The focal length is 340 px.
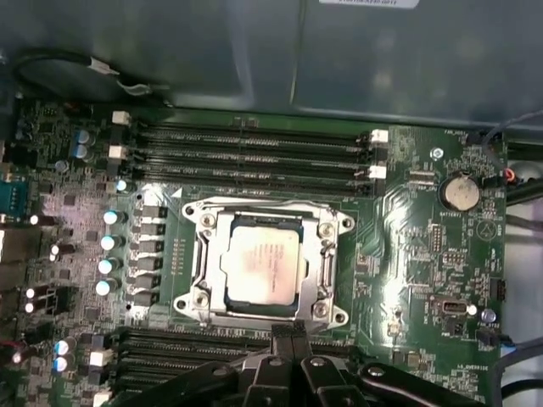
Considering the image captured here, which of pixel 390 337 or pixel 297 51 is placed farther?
pixel 390 337

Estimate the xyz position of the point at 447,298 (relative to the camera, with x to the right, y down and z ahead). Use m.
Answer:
(0.105, 0.054, 0.198)

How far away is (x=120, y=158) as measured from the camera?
188 mm

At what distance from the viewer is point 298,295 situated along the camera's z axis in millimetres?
194

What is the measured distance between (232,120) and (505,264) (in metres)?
0.195

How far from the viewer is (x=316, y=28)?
0.390 ft

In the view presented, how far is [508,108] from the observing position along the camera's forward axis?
0.174 meters

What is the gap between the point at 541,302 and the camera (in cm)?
21.1

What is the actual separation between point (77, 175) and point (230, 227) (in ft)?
0.329

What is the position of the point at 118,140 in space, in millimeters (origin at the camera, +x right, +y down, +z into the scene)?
(-85, -38, 188)

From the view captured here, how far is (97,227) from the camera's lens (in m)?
0.202

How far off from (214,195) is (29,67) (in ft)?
0.361

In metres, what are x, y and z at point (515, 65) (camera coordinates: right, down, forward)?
(0.097, -0.056, 0.132)

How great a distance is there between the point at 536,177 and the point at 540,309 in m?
0.085

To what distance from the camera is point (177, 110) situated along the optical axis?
206mm

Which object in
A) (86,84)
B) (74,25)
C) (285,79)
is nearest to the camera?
(74,25)

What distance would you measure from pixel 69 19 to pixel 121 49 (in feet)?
0.078

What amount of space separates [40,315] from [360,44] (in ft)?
0.738

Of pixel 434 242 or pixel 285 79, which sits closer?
pixel 285 79

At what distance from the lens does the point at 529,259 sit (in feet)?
0.701

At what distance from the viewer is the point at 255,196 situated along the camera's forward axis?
0.202 metres

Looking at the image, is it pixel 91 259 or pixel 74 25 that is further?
pixel 91 259

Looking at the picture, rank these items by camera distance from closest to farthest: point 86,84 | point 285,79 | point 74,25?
point 74,25
point 285,79
point 86,84
